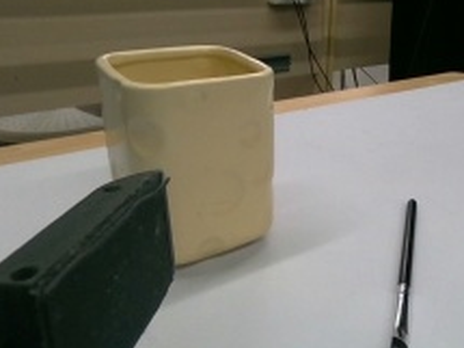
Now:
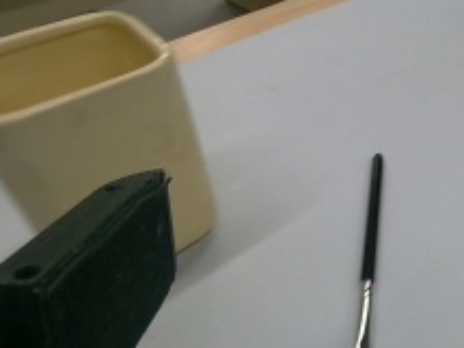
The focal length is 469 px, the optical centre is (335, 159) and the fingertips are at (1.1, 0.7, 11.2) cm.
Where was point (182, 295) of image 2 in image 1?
[235, 282]
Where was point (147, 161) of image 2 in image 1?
[238, 152]
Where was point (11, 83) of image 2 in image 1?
[148, 74]
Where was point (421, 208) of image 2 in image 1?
[451, 241]
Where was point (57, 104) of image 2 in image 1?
[189, 84]
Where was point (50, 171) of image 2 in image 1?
[169, 139]
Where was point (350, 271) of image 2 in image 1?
[389, 278]
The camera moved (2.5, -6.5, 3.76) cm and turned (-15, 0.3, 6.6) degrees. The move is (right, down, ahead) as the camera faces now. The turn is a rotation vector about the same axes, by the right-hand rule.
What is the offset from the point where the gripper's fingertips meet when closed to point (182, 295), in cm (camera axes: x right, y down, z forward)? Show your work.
Match in image 1: (235, 282)
Lens distortion: small
Without the rotation = (235, 282) rotated by (15, -0.3, -6.6) degrees = (243, 167)
Shift in y = 167 - 295 = -128 px
Pixels from centre = 167 - 159 = 8 px
Depth = (focal length * move down - pixels from centre * move ahead) / shift = (469 * (-6.5) - 8 * 3.76) / (-128) = (-3048.5 - 30.08) / (-128) = -3078.58 / (-128) = 24.1 cm
Right of the camera = (x - centre x) * depth / focal length = (182 - 335) * 24.1 / 469 = -7.9 cm
Down from the camera = (y - centre y) * depth / focal length = (295 - 159) * 24.1 / 469 = 7.0 cm
From the fingertips = (right, down, depth) - fingertips = (-7.9, 7.0, 24.1) - (1.1, 0.7, 11.2) = (-9.0, 6.3, 12.9) cm
Would the fingertips close on that exact spot? no
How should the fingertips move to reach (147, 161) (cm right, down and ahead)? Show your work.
Match in image 1: (238, 152)
Lens distortion: small
Without the rotation = (238, 152) rotated by (15, -0.3, -6.6) degrees = (224, 38)
Shift in y = 38 - 161 = -123 px
Pixels from centre = 38 - 159 = -121 px
Depth = (focal length * move down - pixels from centre * move ahead) / shift = (469 * (-6.5) - (-121) * 3.76) / (-123) = (-3048.5 - (-454.96)) / (-123) = -2593.54 / (-123) = 21.1 cm
Right of the camera = (x - centre x) * depth / focal length = (147 - 335) * 21.1 / 469 = -8.5 cm
Down from the camera = (y - centre y) * depth / focal length = (161 - 159) * 21.1 / 469 = 0.1 cm
From the fingertips = (right, down, depth) - fingertips = (-8.5, 0.1, 21.1) - (1.1, 0.7, 11.2) = (-9.6, -0.6, 9.9) cm
Would the fingertips close on that exact spot? no
